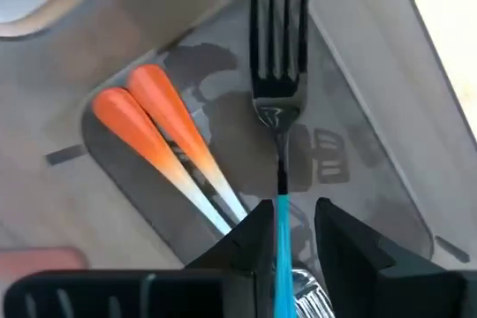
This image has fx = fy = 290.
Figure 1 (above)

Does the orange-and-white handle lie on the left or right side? left
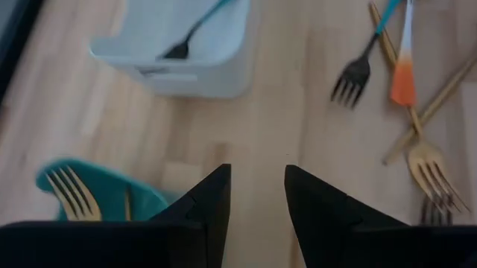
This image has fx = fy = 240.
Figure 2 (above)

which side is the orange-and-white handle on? right
